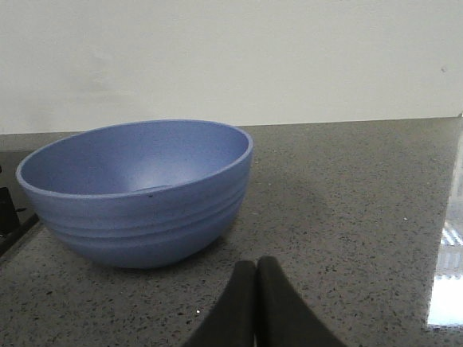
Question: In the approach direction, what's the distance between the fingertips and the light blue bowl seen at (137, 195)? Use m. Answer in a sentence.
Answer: The along-axis distance from the fingertips to the light blue bowl works out to 0.085 m.

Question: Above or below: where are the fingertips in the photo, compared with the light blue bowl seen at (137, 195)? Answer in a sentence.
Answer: In the photo, the fingertips are below the light blue bowl seen at (137, 195).

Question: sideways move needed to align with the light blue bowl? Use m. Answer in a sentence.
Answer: Centering the tool tip on the light blue bowl calls for a sideways translation of 0.060 m to the left.

